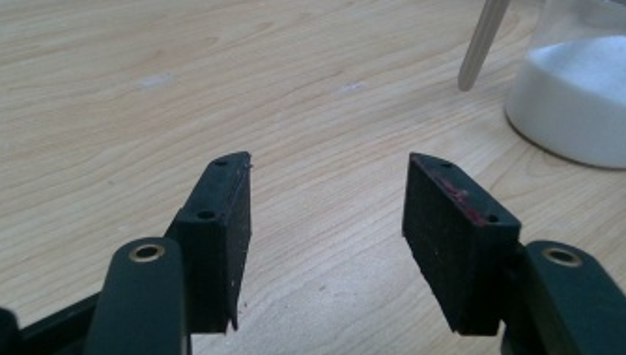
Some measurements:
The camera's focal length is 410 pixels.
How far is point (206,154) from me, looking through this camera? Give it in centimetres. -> About 20.5 cm
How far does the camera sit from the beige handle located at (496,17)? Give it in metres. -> About 0.189 m
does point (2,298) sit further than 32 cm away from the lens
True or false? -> False
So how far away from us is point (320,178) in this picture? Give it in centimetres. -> About 19.5 cm
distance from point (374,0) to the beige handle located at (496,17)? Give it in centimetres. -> About 19.9 cm
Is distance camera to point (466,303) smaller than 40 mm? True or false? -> False
